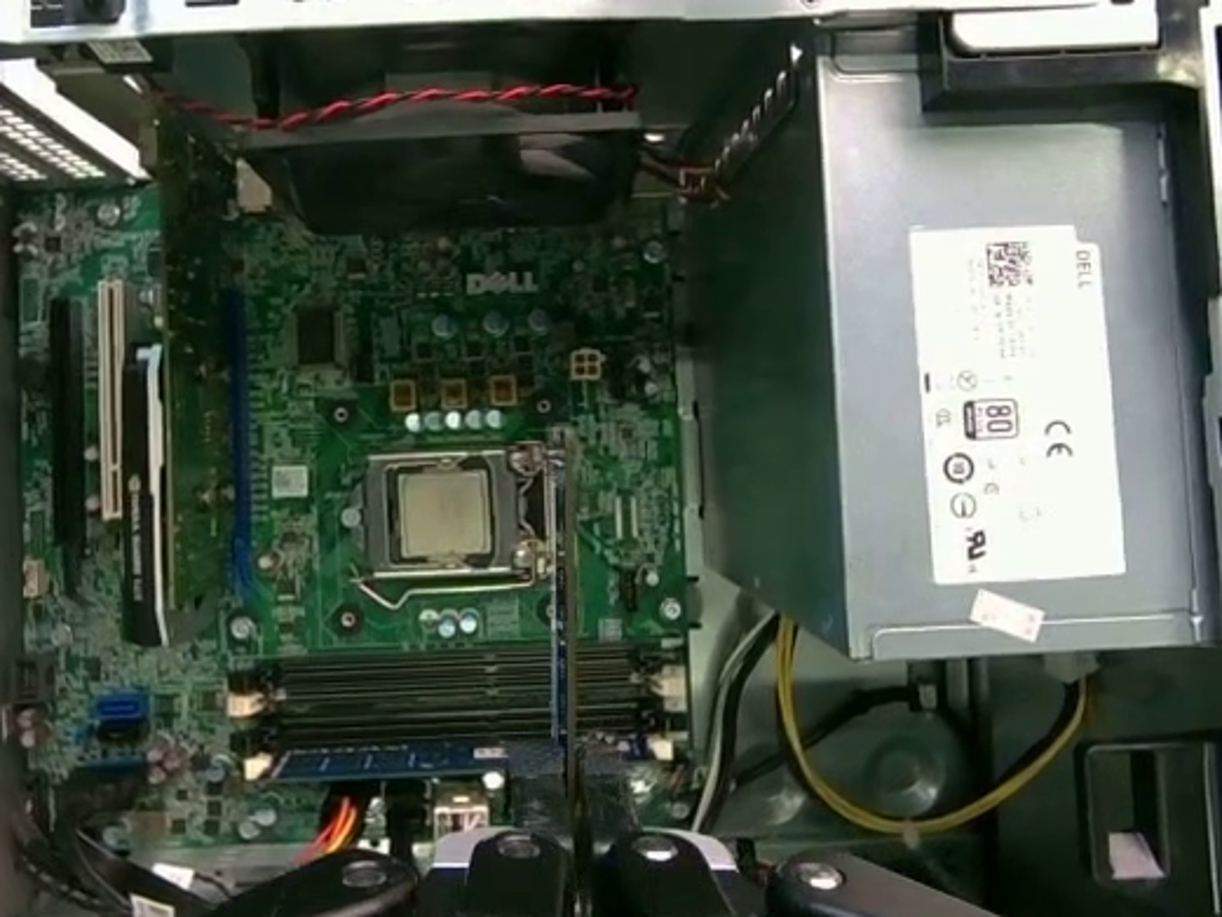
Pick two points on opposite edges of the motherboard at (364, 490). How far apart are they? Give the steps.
True size: about 24.2 cm
Edges: (23, 486), (682, 495)
Apparent size = sqrt((682 - 23)^2 + (495 - 486)^2) = 659 px
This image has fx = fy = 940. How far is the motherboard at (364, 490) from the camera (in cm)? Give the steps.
Depth = focal length * true size / apparent size = 940 * 24.2 / 659 = 34.5 cm
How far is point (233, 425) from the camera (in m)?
0.33
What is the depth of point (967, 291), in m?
0.20
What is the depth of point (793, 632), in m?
0.32
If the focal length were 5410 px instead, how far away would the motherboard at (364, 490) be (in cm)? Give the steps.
Depth = focal length * true size / apparent size = 5410 * 24.2 / 659 = 198.7 cm
